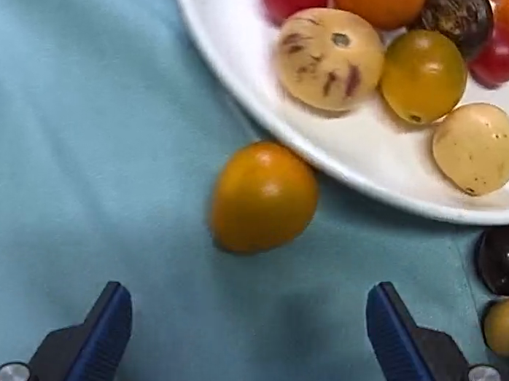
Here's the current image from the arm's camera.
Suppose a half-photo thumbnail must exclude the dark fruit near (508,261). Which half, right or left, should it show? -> left
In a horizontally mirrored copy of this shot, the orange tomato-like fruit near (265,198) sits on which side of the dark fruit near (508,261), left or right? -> right
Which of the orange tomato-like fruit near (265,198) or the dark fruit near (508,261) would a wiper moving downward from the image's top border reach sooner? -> the orange tomato-like fruit
